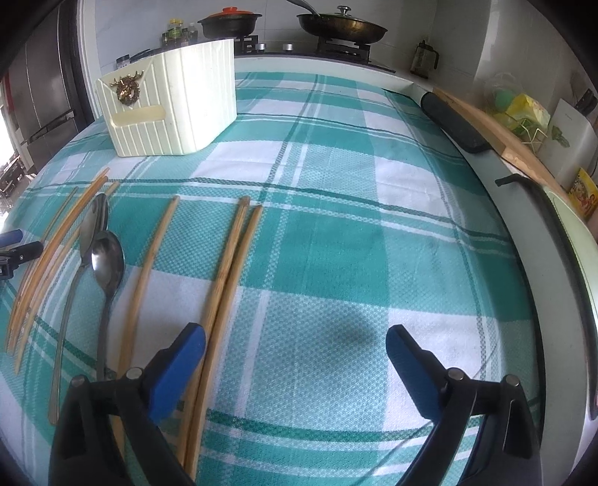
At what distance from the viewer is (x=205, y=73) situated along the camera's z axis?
16.3cm

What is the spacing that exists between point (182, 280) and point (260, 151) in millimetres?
157

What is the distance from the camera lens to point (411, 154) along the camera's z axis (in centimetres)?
24.8

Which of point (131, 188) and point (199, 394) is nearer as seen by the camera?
point (199, 394)

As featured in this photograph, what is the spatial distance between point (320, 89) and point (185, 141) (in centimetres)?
34.1

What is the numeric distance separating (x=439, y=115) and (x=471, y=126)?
0.106 metres

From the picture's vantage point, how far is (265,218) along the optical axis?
0.169 metres

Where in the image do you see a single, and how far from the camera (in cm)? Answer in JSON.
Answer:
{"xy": [149, 269], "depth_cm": 13.6}

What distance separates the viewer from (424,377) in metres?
0.069

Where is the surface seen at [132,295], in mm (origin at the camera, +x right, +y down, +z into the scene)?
(-110, 25, 126)

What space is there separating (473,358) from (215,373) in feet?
0.541

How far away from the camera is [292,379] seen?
108 millimetres

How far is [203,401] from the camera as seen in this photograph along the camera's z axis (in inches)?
3.76

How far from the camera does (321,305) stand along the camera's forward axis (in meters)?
0.132

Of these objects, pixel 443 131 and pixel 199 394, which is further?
pixel 443 131

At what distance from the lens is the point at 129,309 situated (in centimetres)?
11.9

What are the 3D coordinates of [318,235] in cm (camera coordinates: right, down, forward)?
(1.7, -1.7, 16.2)

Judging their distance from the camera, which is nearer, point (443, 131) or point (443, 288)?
point (443, 288)
